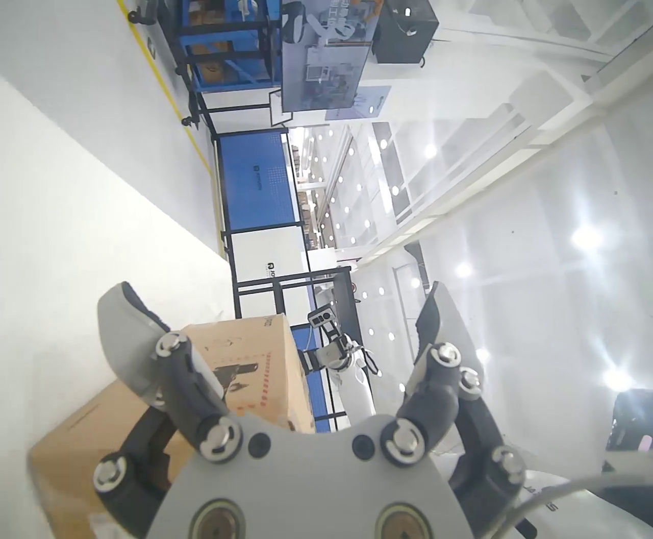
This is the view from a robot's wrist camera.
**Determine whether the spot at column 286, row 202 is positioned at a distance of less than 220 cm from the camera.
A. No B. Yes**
A. No

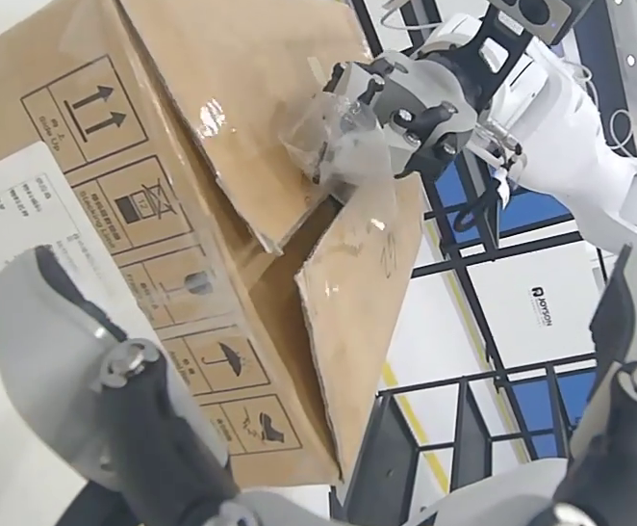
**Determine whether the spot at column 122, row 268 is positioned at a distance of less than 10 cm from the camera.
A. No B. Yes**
A. No

